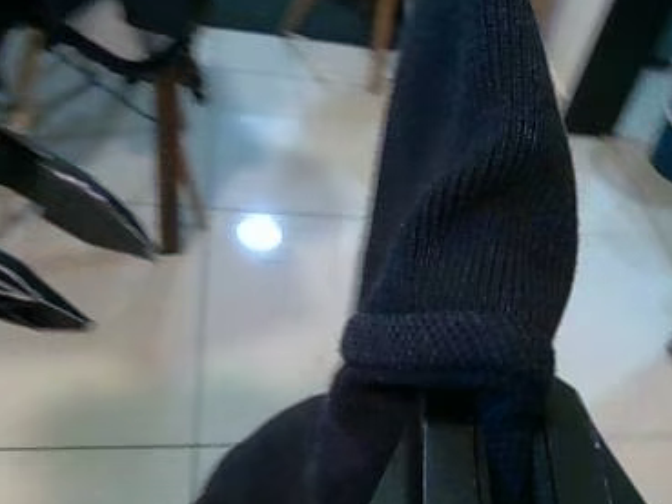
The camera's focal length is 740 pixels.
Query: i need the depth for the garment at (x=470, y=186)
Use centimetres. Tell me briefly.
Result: Looks like 9.6cm.
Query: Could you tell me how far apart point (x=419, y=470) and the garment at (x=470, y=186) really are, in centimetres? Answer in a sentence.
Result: That's roughly 3.9cm.
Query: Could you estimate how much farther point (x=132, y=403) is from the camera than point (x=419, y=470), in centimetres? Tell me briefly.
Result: 98.0cm more distance.
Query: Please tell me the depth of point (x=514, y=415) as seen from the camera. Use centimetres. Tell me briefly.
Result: About 8.0cm.
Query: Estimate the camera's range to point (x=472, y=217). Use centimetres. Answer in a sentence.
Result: The depth is 9.5cm.
